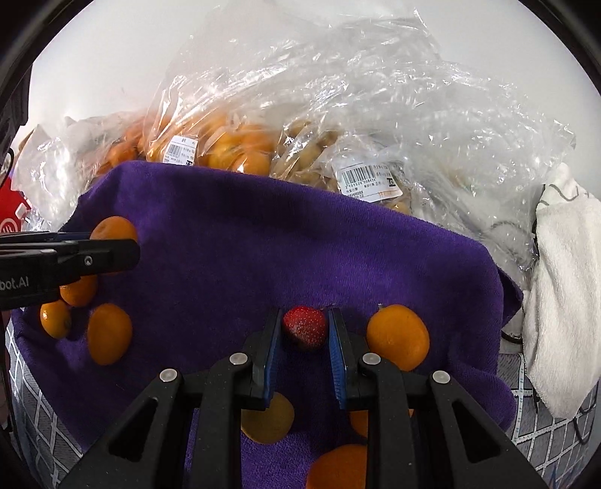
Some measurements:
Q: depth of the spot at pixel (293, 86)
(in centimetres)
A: 17.6 cm
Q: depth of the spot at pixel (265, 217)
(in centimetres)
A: 15.2 cm
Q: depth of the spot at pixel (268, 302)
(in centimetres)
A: 13.3 cm
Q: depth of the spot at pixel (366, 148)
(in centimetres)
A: 15.4 cm
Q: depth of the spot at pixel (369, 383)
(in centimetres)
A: 6.8 cm
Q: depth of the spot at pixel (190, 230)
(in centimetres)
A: 16.0 cm
